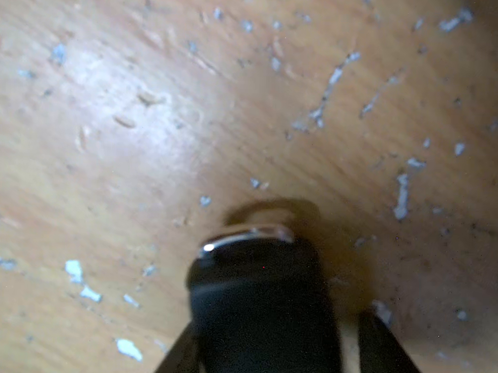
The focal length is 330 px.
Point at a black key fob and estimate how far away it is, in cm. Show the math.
Position in the image: (261, 306)
Opposite edges: (201, 358), (336, 323)
Apparent size = √((336 − 201)² + (358 − 323)²) = 139 px
True size ≈ 3.2 cm
Distance from the camera = focal length × true size ÷ apparent size = 330 × 3.2 ÷ 139 = 7.6 cm
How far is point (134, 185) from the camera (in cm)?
8.1
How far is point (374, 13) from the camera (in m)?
0.067
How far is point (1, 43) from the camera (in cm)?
7.0
